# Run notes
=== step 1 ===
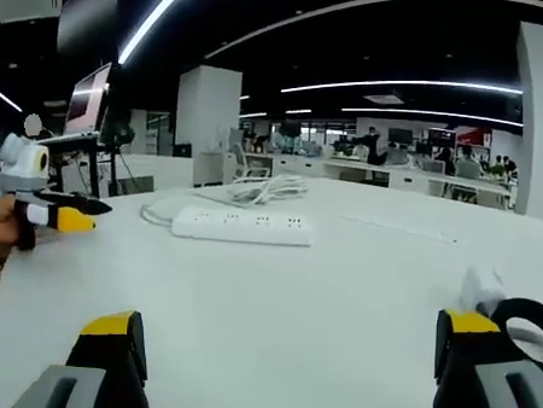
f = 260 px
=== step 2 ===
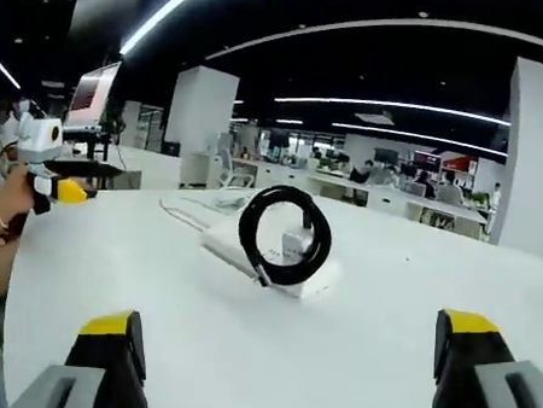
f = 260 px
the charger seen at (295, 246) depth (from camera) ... 27.3 centimetres
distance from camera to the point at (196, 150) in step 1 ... 478.2 centimetres
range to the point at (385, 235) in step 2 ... 64.6 centimetres
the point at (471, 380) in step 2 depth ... 4.4 centimetres
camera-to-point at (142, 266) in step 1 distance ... 26.5 centimetres
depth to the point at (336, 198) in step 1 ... 71.3 centimetres
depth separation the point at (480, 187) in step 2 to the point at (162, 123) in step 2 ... 136.8 centimetres
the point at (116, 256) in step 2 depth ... 30.0 centimetres
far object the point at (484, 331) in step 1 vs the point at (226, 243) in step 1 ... the point at (226, 243) in step 1
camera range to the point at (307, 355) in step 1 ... 15.2 centimetres
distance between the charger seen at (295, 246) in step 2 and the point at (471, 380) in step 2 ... 23.2 centimetres
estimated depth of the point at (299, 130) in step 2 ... 526.0 centimetres
